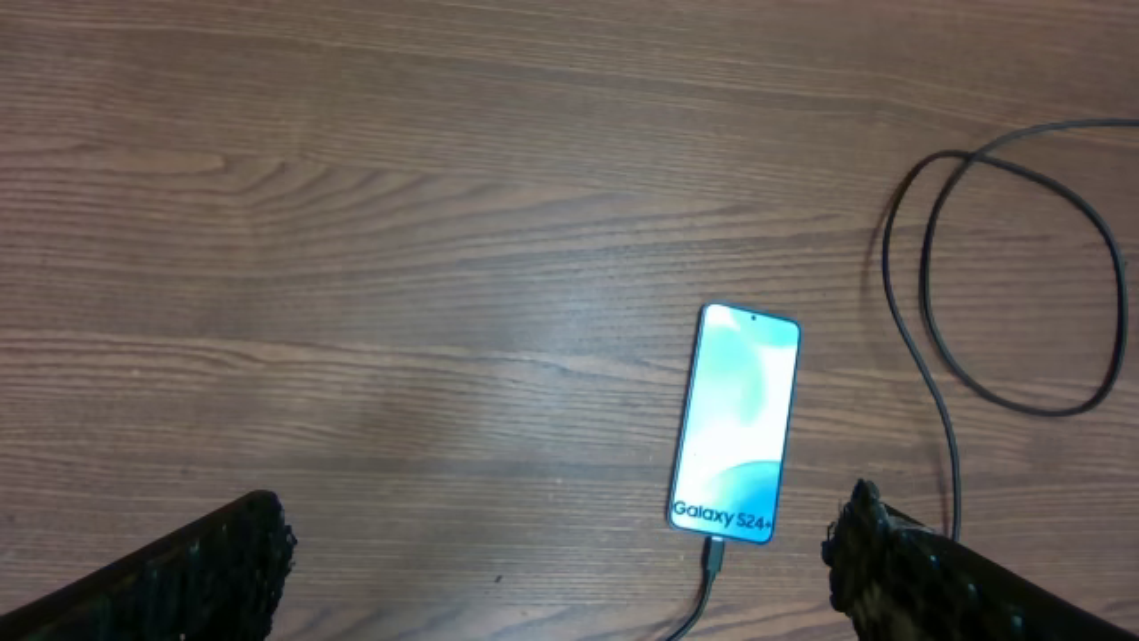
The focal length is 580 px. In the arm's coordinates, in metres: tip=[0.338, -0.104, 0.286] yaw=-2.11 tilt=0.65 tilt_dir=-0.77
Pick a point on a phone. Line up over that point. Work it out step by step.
Phone: at (744, 358)
Where the gripper would land: (491, 446)
Error right in the picture ~ 0.175 m
Error up in the picture ~ 0.062 m
Picture right, in the arm's axes = (cos(yaw), sin(yaw)) = (cos(-2.11), sin(-2.11)) = (-0.513, -0.858)
Picture up, in the arm's axes = (-sin(yaw), cos(yaw)) = (0.858, -0.513)
Move = error right * picture right + error up * picture up = 0.175 * (-0.513, -0.858) + 0.062 * (0.858, -0.513) = (-0.037, -0.182) m
Target = tip + move = (0.338, -0.104) + (-0.037, -0.182) = (0.301, -0.286) m
Length of the move = sqrt((-0.037)**2 + (-0.182)**2) = 0.186 m
Lined up before moving (within 0.02 m)? 0.186 >= 0.02, so no
